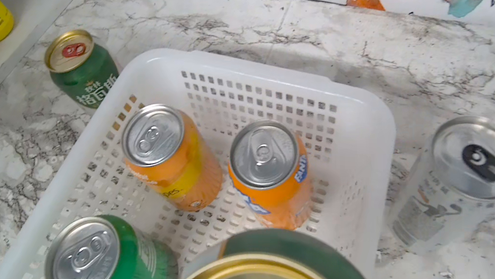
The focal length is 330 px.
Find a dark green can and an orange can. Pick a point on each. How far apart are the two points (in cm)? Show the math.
Dark green can: pixel (82, 66), depth ≈ 32.7 cm
Orange can: pixel (169, 157), depth ≈ 25.5 cm
Offset in the image plane ≈ 13.5 cm
Depth offset = 32.7 - 25.5 = 7.2 cm
Straight-line distance = √(offset in the image plane² + depth offset²) = √(13.5² + 7.2²) = 15.3 cm
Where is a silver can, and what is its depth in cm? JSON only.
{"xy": [468, 174], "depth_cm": 19.8}
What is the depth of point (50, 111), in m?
0.45
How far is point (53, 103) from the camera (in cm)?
45.8
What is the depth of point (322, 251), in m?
0.08
